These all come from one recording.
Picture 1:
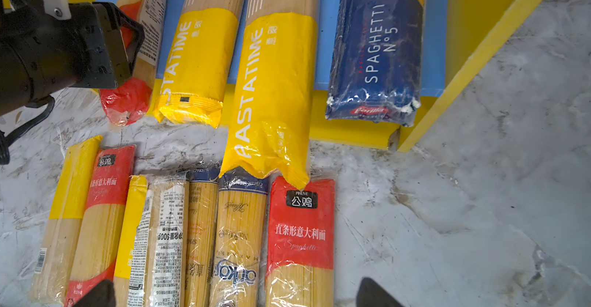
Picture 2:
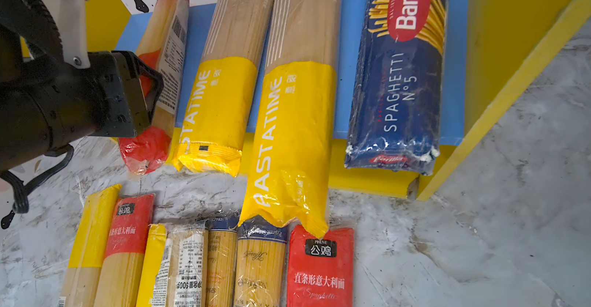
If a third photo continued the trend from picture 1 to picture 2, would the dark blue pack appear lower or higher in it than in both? lower
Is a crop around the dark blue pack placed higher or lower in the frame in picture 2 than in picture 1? lower
